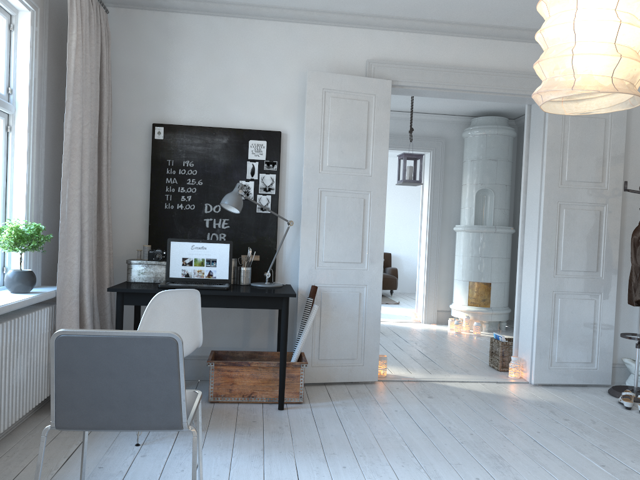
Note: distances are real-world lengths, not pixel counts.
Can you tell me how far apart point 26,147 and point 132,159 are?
0.98 metres

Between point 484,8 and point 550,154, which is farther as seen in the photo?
point 550,154

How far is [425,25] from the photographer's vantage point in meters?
4.26

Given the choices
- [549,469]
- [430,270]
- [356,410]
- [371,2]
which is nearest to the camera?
[549,469]

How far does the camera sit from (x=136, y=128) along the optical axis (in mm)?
4127

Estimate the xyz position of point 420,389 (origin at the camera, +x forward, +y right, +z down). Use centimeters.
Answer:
(420, 76, 106)

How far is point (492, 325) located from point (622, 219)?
2.81 meters

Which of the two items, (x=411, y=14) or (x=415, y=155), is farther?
(x=415, y=155)

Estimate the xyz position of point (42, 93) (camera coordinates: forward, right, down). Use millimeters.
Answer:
(3335, -1672, -943)

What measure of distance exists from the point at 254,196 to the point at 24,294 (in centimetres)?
174

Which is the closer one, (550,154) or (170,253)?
(170,253)

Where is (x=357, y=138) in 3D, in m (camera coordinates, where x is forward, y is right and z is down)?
(4.20, 0.29, -0.85)

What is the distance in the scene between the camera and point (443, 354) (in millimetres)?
5520

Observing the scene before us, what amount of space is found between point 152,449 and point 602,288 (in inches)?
142

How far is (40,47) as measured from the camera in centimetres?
329

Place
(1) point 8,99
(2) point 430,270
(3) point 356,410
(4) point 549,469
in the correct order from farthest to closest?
1. (2) point 430,270
2. (3) point 356,410
3. (1) point 8,99
4. (4) point 549,469

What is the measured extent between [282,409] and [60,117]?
2438 mm

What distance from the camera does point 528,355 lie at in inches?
180

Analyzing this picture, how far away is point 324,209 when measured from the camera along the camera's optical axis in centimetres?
416

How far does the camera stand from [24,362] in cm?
295

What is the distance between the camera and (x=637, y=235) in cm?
417

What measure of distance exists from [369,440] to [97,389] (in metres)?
1.72

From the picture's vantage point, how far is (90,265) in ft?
11.8
